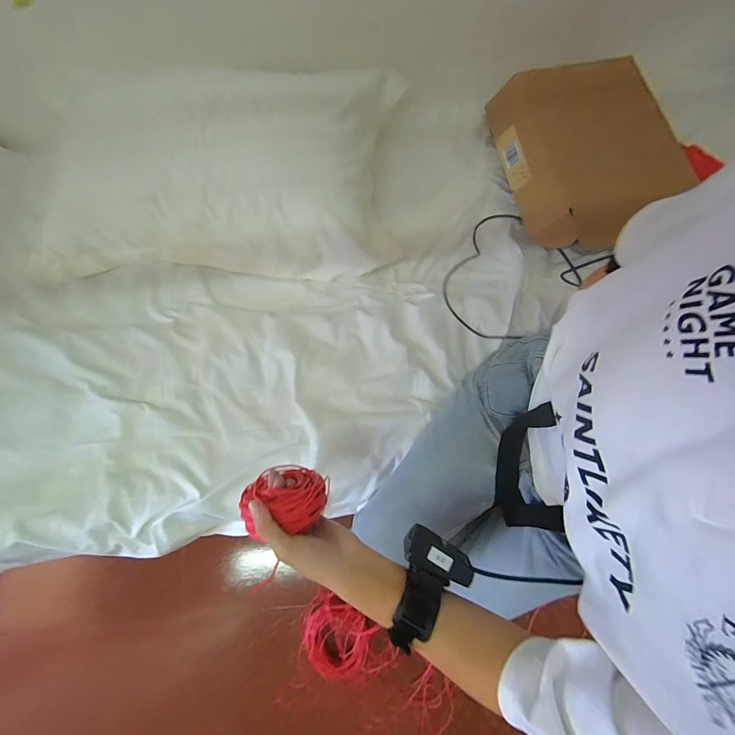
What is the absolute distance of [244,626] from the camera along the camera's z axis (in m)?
1.127

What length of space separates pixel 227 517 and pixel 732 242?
67.7 centimetres

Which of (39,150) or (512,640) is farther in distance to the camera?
(39,150)

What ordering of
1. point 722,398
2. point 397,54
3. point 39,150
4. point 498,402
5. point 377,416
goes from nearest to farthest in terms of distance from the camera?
1. point 722,398
2. point 498,402
3. point 377,416
4. point 39,150
5. point 397,54

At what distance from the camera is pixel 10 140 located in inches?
32.98

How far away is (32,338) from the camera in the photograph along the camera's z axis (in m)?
0.679

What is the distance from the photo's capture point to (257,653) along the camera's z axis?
3.451 feet

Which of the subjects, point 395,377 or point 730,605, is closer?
point 730,605

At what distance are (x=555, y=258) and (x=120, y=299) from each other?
3.062 ft

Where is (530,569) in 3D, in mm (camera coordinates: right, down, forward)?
(236, 290, 484)

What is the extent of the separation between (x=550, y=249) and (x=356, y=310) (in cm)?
42.6

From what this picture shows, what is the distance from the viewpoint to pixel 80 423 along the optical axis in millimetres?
628

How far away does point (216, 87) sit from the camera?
2.034 feet

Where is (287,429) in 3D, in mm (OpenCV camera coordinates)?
(-142, 111, 605)

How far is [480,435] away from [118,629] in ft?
5.409

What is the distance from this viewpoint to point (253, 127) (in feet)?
2.027

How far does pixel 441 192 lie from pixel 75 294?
32.98 inches

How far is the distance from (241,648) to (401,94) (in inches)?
64.93

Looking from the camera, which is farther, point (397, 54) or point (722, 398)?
point (397, 54)

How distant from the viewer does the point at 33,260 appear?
757 mm

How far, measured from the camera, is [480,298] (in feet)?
2.206

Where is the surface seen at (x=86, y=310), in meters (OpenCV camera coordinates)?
(-0.601, -0.122, 0.721)

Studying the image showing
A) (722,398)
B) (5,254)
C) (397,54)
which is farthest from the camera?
(397,54)
